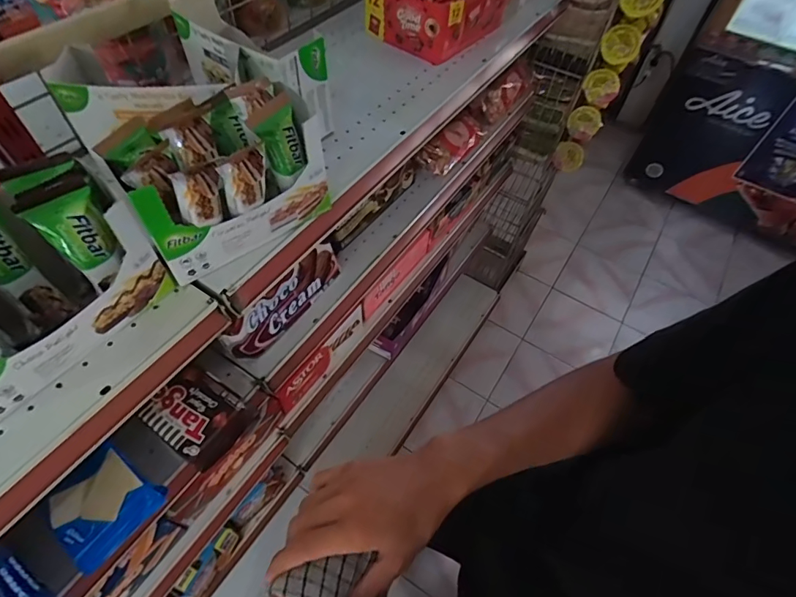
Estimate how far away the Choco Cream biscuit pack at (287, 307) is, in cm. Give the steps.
Edge pixels: (231, 353), (334, 252)
Physical size ≈ 20.4 cm
Apparent size = √((334 − 231)² + (353 − 252)²) = 144 px
Focal length ≈ 450 px
Depth = focal length × physical size / apparent size = 450 × 20.4 / 144 = 63.8 cm
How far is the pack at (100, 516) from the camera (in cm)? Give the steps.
Edge pixels: (78, 570), (165, 487)
Physical size ≈ 12.7 cm
Apparent size = √((165 − 78)² + (570 − 487)²) = 120 px
Depth = focal length × physical size / apparent size = 450 × 12.7 / 120 = 47.6 cm
